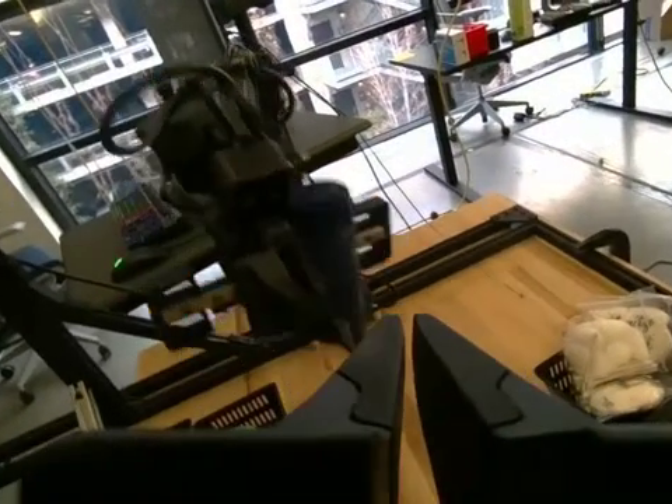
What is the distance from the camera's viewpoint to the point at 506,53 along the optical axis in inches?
88.92

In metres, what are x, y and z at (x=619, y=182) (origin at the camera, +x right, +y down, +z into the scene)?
(1.510, -0.369, 2.293)

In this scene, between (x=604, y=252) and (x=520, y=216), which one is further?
(x=520, y=216)

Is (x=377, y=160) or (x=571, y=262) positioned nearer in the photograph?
(x=571, y=262)

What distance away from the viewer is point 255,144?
31.6cm

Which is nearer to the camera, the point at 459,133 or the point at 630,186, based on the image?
the point at 630,186

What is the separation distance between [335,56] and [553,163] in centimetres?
178.2

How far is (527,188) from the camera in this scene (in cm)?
255.6

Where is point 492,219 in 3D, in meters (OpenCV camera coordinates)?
(0.285, -0.060, 0.807)

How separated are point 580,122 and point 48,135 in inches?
145.81

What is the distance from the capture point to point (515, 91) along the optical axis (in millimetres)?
3651

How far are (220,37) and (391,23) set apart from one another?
9.123ft

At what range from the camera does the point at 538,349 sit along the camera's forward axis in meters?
0.564

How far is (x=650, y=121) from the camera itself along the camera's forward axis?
107.95 inches

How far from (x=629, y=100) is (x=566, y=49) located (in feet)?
3.223

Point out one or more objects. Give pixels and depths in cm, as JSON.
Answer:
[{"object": "packets", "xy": [620, 349], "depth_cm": 44.6}]

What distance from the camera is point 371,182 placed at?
3.232 meters

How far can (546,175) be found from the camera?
259.1cm
